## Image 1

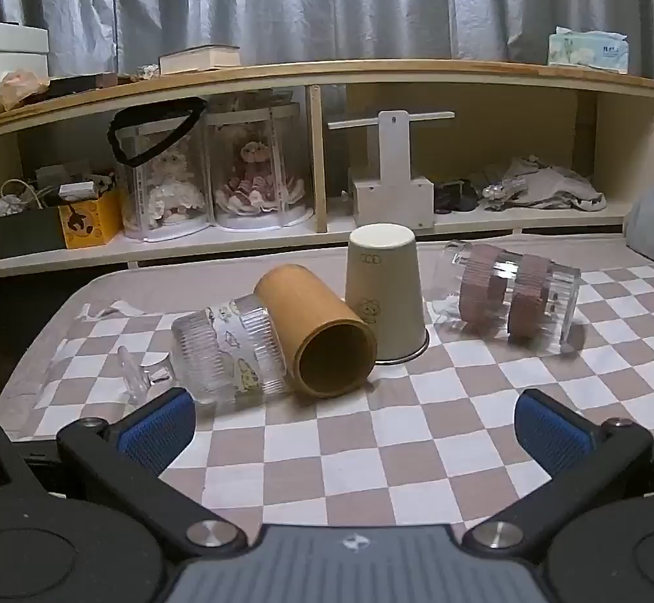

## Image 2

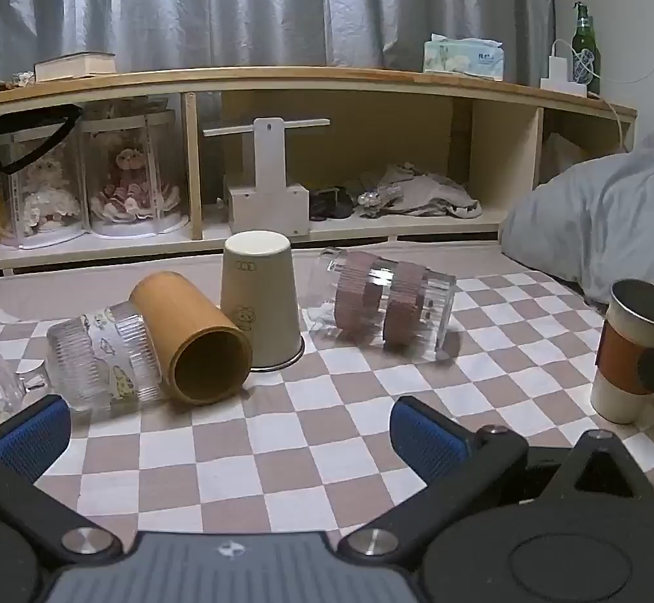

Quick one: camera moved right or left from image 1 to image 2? right
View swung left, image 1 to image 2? no
